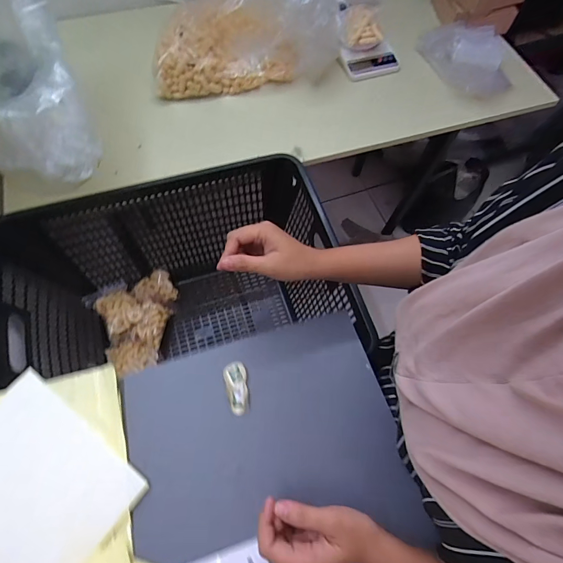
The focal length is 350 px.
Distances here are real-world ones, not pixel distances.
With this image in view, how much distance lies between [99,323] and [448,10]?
115.1cm

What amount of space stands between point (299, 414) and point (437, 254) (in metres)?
0.243

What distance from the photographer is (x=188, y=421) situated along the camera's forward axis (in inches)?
15.33

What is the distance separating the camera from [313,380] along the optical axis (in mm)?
421

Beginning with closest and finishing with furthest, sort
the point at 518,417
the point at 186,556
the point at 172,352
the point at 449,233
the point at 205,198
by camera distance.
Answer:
the point at 518,417, the point at 186,556, the point at 449,233, the point at 205,198, the point at 172,352

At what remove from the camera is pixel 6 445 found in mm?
378

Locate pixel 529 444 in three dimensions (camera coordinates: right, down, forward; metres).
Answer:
(0.133, 0.088, 0.189)

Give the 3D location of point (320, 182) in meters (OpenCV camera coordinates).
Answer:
(0.186, -0.470, 1.669)

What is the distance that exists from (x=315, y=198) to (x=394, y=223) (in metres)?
0.968

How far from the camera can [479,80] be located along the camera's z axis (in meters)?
0.816

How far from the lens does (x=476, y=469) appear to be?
21.8 centimetres

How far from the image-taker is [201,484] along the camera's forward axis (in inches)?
14.30

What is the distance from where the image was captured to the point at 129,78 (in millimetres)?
961

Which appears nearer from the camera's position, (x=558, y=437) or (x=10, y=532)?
(x=558, y=437)

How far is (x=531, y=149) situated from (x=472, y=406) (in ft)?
6.279

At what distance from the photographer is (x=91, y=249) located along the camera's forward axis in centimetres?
72.3

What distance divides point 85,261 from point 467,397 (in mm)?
752

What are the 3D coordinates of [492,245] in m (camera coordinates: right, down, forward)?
(0.158, -0.027, 0.263)

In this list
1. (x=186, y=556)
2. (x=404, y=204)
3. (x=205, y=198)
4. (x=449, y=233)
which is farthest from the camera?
(x=404, y=204)

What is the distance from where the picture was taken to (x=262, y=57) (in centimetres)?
80.2

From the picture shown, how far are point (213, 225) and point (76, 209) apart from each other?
27.0cm

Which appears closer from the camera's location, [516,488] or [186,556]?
[516,488]
